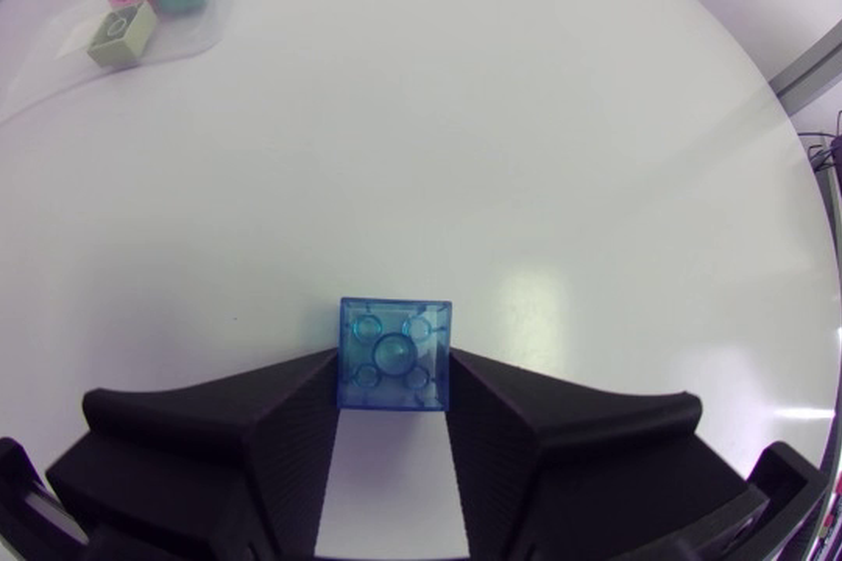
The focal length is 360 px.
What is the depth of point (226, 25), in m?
0.15
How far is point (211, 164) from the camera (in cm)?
12.8
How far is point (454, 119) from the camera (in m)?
0.14
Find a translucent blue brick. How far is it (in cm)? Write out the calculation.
Location: (392, 329)
Endpoints: (392, 408), (396, 301)
Apparent size = sqrt((396 - 392)^2 + (408 - 301)^2) = 107 px
Physical size ≈ 3.1 cm
Depth = focal length * physical size / apparent size = 360 * 3.1 / 107 = 10.4 cm
